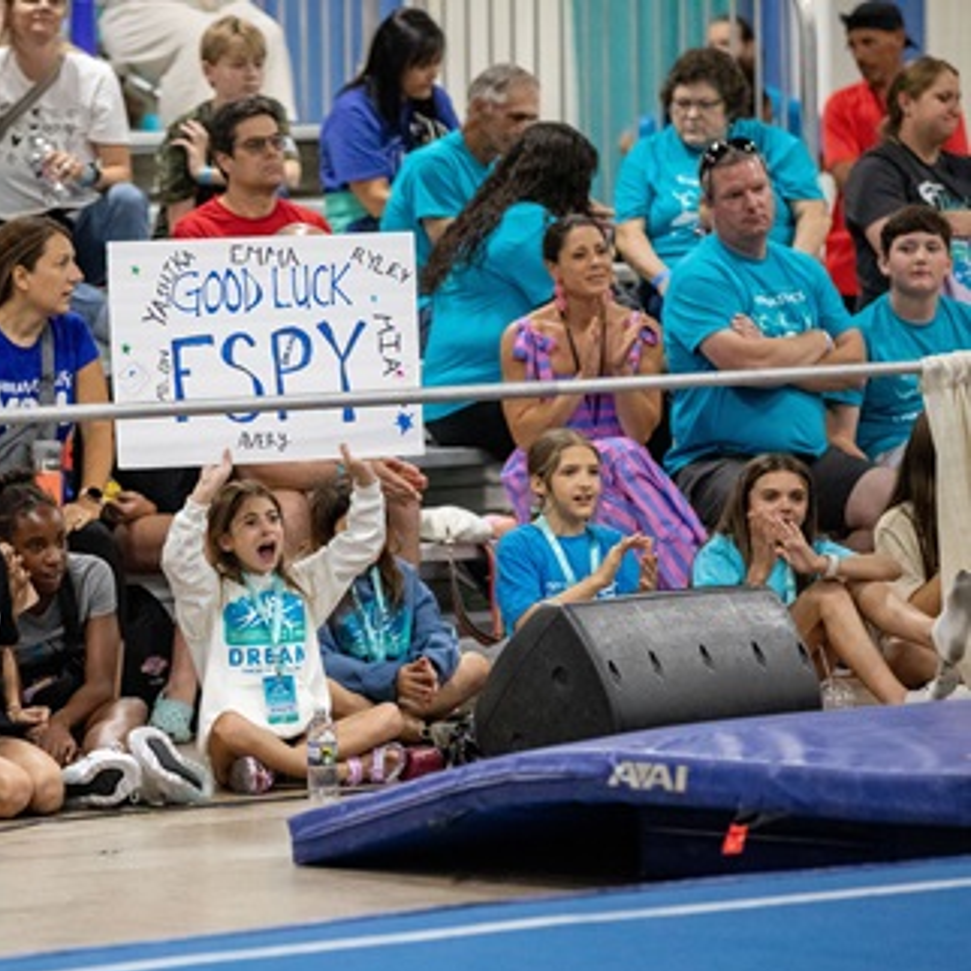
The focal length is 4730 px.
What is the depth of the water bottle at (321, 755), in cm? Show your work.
Endpoints: (319, 708), (324, 802)
Physical size ≈ 26.8 cm
Size in the image = sqrt((324 - 319)^2 + (802 - 708)^2) = 94 px
Depth = focal length * physical size / size in the image = 4730 * 26.8 / 94 = 1348.6 cm
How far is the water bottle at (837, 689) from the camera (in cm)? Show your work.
Endpoints: (839, 668), (839, 708)
Physical size ≈ 13.0 cm
Size in the image = 708 - 668 = 40 px
Depth = focal length * physical size / size in the image = 4730 * 13.0 / 40 = 1537.2 cm
